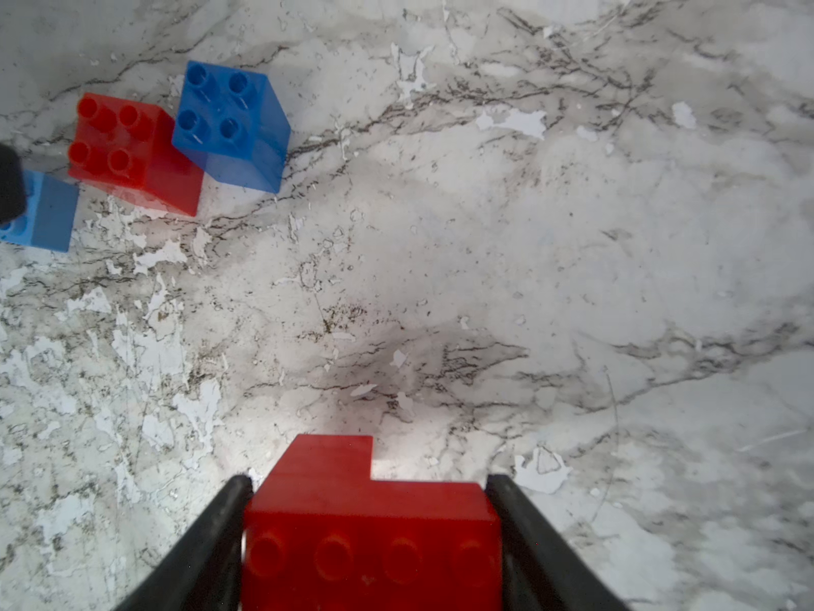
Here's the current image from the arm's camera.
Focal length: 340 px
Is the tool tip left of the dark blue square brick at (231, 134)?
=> nope
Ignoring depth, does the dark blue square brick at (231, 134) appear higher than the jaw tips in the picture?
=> yep
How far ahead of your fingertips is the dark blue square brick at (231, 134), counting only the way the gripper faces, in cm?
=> 8.2
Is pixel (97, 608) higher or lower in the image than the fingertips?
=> lower
